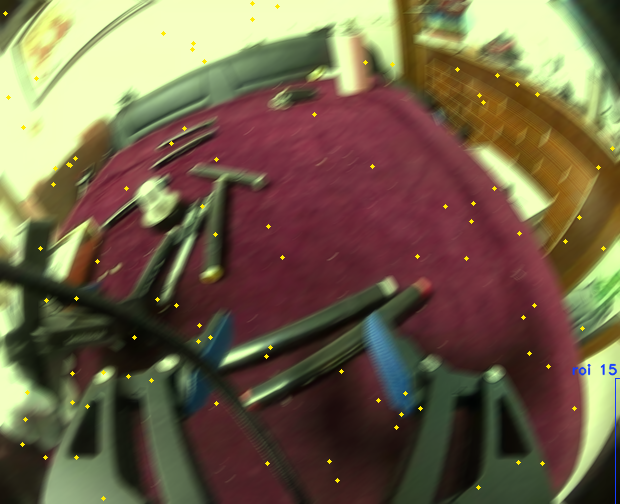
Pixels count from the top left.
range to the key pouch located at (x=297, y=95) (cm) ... 41.1
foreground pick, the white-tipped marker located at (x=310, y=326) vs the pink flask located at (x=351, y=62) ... white-tipped marker
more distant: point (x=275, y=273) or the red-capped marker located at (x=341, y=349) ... point (x=275, y=273)
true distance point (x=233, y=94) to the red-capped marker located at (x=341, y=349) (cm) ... 146.6
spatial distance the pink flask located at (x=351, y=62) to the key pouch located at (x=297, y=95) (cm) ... 13.4
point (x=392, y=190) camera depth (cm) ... 22.7
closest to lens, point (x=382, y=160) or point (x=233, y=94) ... point (x=382, y=160)
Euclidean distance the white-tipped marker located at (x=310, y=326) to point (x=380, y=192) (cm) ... 15.3
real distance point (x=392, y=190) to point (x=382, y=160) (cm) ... 5.7
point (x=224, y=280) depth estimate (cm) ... 20.6
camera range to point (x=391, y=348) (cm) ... 8.2
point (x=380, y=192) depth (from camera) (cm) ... 22.8
